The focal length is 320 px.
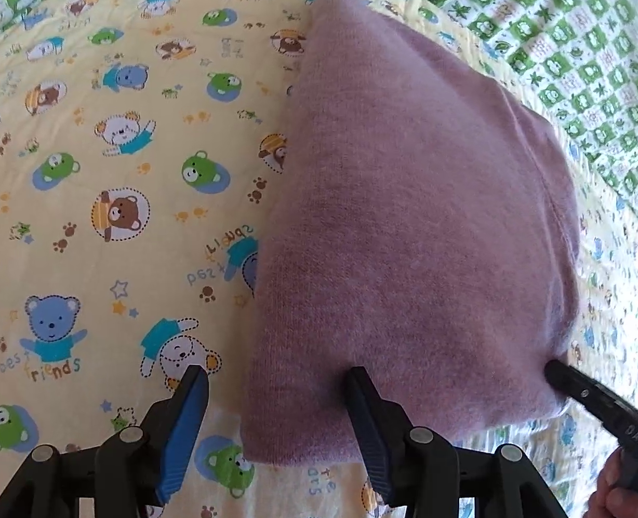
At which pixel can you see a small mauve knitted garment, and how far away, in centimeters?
[413, 232], 13.1 centimeters

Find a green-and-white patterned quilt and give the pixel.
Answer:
(569, 45)

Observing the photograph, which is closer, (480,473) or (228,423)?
(480,473)

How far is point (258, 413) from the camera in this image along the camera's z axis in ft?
0.382

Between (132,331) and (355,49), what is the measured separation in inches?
7.81

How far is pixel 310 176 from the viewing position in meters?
0.136

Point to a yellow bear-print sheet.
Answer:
[75, 202]

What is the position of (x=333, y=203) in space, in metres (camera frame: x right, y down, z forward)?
(0.006, -0.023, 0.129)

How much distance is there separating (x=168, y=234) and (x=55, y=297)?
0.069 metres

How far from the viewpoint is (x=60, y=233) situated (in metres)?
0.128

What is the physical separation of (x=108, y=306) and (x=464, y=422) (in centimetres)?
19.3

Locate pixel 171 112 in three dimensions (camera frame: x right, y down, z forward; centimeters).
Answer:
(-9.2, -9.8, 17.7)

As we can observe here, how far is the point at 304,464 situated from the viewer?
4.51 inches

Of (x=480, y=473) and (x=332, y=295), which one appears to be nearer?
(x=480, y=473)

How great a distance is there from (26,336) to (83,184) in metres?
0.089

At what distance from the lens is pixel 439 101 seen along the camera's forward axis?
0.175m

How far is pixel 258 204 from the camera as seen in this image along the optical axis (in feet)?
0.596

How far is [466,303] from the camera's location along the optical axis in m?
0.134

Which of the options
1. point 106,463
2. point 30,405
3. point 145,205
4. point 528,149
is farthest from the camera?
point 528,149

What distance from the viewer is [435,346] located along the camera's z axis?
0.131 metres
